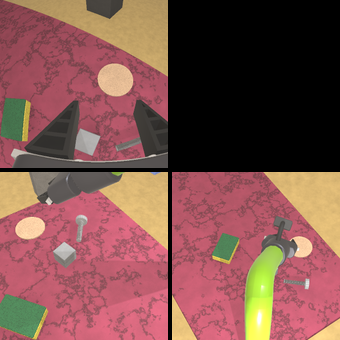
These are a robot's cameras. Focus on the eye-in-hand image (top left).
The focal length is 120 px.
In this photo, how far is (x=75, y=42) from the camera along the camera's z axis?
39.4 cm

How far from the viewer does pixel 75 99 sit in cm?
31.7

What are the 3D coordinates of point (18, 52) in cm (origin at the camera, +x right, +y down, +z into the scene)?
(-24.5, -11.0, 40.4)

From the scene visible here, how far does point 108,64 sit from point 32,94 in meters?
0.233

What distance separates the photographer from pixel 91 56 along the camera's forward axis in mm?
365

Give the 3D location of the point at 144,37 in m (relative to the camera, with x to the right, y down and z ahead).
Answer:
(0.722, -0.542, 1.261)

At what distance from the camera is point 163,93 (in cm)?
29.5

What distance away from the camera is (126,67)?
0.338 m

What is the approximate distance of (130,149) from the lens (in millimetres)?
254

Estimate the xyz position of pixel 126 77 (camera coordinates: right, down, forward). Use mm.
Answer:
(116, -16, 322)

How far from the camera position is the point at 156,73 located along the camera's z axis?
1.053ft

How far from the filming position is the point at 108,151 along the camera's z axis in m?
0.258

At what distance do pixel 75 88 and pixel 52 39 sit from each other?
20.9 centimetres

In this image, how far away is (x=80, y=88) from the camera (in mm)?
328
